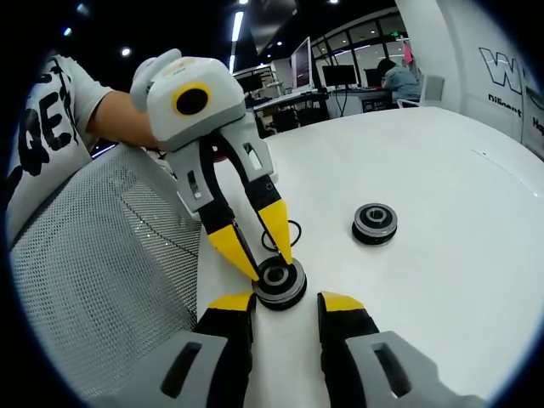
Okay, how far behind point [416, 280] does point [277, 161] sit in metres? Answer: 0.251 m
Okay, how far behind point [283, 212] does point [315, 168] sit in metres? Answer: 0.158 m
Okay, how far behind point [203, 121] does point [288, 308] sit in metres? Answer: 0.026 m
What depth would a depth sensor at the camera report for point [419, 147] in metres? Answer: 0.265 m
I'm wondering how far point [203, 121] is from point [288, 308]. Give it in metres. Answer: 0.142 m
